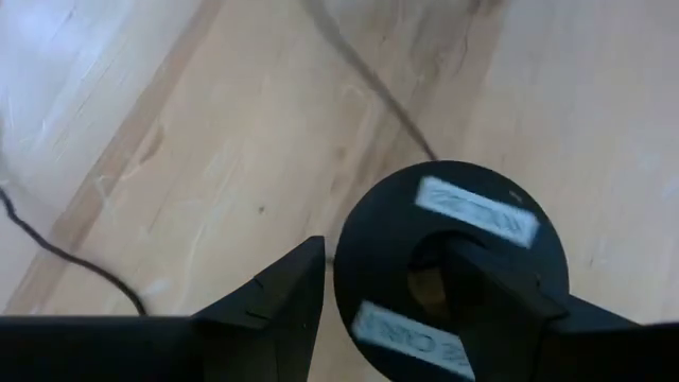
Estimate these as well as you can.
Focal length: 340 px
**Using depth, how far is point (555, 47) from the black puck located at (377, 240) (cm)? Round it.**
Looks like 13 cm.

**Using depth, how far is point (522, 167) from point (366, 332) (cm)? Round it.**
Looks like 10 cm.

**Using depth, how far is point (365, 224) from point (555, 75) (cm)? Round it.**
Looks like 12 cm.

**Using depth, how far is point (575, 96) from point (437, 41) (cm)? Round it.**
Looks like 7 cm.

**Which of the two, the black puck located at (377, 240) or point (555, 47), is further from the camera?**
That's point (555, 47).

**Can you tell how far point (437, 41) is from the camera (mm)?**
160 mm.

